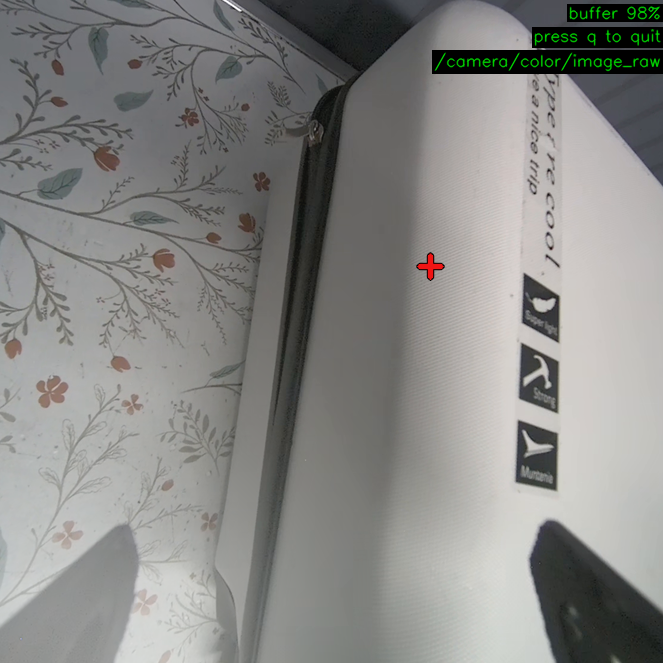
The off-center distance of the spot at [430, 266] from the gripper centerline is 3.7 cm right.
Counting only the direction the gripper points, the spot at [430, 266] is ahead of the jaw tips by 7.9 cm.
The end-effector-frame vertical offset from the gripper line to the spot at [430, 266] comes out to 3.6 cm up.
